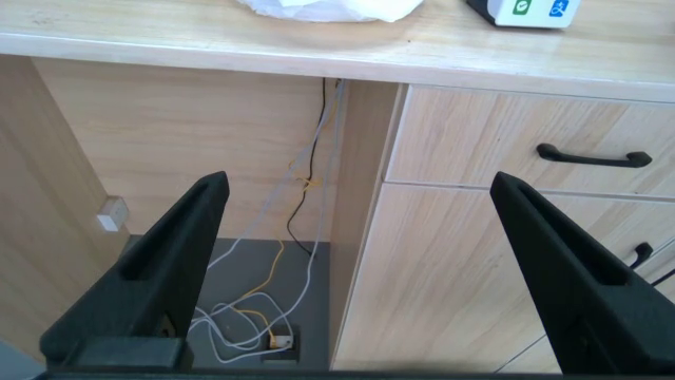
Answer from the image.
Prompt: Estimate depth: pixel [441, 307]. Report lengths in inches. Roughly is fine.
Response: 26 in.

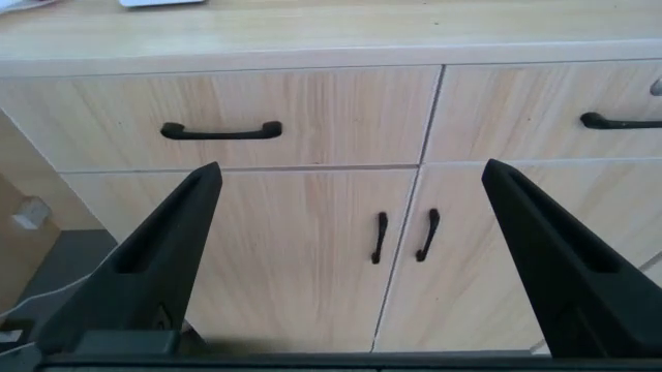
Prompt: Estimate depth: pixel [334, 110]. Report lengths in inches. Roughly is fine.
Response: 14 in.

